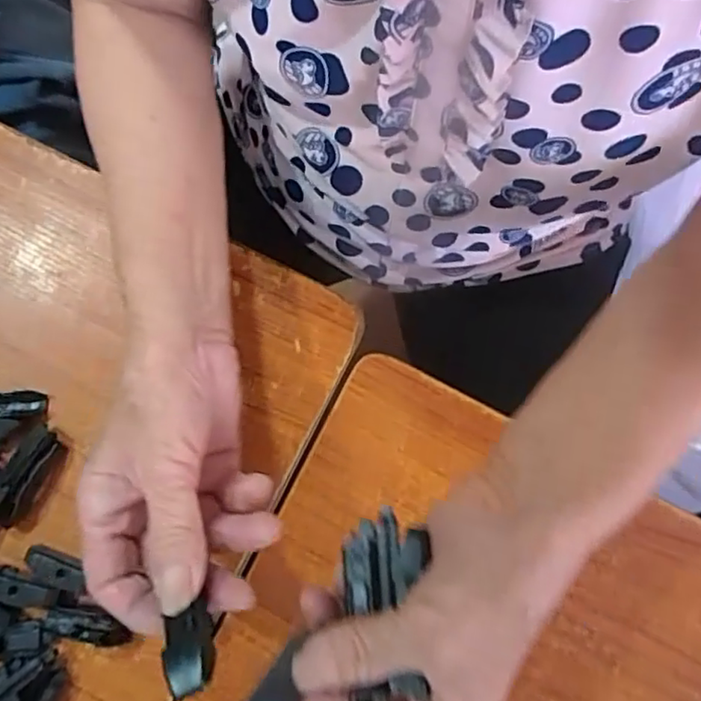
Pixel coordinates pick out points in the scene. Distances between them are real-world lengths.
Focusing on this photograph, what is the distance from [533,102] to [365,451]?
0.209 metres

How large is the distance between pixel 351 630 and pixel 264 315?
185 mm

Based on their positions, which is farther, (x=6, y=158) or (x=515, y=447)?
(x=6, y=158)

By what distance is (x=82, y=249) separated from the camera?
36.5cm

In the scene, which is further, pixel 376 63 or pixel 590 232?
pixel 590 232

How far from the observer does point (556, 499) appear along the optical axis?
0.254 metres

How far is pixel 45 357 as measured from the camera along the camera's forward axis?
35.8cm

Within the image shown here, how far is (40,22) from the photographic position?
1.841 feet

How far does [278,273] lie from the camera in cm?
37.0

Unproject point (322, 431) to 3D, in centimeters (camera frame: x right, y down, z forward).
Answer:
(-1.8, 4.6, 36.0)

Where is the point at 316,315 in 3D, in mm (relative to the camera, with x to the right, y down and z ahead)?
(-22, -23, 366)

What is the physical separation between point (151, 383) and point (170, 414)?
0.015 meters

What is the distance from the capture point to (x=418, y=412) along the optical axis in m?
0.363

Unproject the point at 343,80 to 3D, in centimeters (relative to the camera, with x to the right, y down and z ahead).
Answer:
(-0.4, -13.5, 28.5)

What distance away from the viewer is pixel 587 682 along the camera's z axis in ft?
1.167

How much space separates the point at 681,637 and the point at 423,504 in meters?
0.157

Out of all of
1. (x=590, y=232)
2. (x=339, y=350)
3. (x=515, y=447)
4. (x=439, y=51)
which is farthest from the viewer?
(x=590, y=232)

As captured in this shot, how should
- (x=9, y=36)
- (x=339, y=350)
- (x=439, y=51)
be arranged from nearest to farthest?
(x=439, y=51), (x=339, y=350), (x=9, y=36)

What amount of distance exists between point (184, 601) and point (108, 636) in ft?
0.408

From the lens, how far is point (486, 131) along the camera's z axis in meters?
0.275

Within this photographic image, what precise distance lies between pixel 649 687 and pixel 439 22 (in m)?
0.358

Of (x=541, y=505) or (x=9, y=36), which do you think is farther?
(x=9, y=36)

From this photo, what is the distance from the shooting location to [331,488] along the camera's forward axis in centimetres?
35.7
